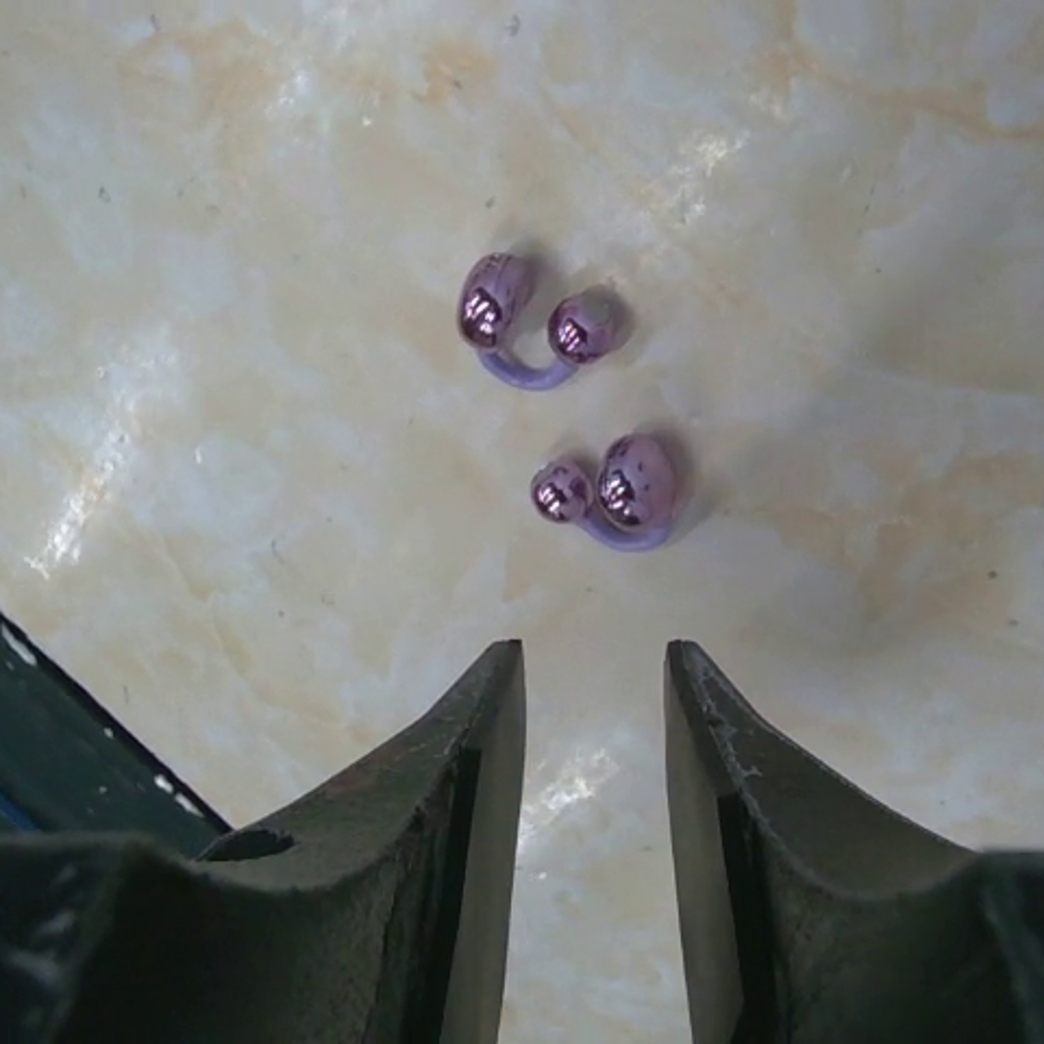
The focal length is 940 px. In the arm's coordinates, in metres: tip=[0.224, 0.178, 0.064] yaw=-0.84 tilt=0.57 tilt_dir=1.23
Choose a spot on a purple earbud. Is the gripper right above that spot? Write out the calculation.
Purple earbud: at (623, 501)
Spot straight below the gripper: (671, 542)
Gap right in the picture ≈ -0.006 m
Gap up in the picture ≈ 0.013 m
Picture right, in the arm's axes = (cos(yaw), sin(yaw)) = (cos(-0.84), sin(-0.84)) = (0.667, -0.745)
Picture up, in the arm's axes = (-sin(yaw), cos(yaw)) = (0.745, 0.667)
Move = gap right × picture right + gap up × picture up = -0.006 × (0.667, -0.745) + 0.013 × (0.745, 0.667) = (0.006, 0.013) m
Target = tip + move = (0.224, 0.178) + (0.006, 0.013) = (0.230, 0.191) m
Length of the move = √(0.006² + 0.013²) = 0.014 m
Lined up (within 0.02 m)? 0.014 < 0.02, so yes
